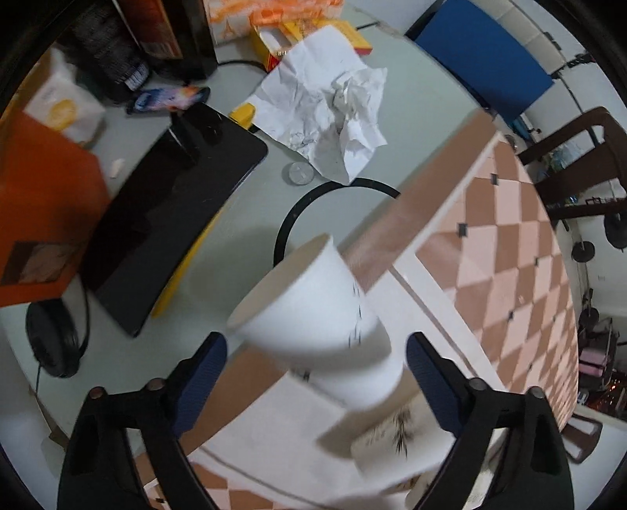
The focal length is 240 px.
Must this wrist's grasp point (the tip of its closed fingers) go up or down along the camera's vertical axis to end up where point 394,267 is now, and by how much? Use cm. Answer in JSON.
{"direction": "up", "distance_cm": 3.3}

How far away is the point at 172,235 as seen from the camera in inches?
6.64

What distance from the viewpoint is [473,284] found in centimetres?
22.9

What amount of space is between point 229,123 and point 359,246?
0.527ft

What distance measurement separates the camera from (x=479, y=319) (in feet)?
0.762

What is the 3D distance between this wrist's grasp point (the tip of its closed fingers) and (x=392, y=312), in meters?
0.112

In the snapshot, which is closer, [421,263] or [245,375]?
[245,375]

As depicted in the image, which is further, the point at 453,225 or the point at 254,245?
the point at 453,225

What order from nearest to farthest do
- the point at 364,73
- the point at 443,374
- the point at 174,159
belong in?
the point at 443,374, the point at 174,159, the point at 364,73

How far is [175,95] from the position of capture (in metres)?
0.161

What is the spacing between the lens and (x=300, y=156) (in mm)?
201

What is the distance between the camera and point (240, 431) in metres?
0.196

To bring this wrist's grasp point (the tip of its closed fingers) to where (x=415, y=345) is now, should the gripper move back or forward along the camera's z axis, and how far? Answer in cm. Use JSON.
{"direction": "back", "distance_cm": 3.1}

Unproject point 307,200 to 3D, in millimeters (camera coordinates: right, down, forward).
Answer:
(-7, -56, 202)

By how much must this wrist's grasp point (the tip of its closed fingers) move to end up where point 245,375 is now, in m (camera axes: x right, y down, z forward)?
(-0.063, 0.065, 0.063)

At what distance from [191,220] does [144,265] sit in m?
0.057

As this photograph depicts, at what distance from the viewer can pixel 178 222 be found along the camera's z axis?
0.555 ft

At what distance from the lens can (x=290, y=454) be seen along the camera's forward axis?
0.669 feet

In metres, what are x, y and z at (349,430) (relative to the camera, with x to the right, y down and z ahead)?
(0.037, 0.178, 0.213)

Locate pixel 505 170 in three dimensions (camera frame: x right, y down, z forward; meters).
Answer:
(0.267, -0.133, 0.237)

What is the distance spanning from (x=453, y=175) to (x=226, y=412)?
0.345 m

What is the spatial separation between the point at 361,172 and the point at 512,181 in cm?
24.1

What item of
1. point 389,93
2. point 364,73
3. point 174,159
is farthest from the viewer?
point 389,93

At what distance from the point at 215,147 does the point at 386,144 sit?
6.38 inches

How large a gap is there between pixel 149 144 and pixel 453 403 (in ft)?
0.970

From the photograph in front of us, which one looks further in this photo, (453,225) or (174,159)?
(453,225)

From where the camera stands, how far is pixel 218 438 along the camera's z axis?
191 mm
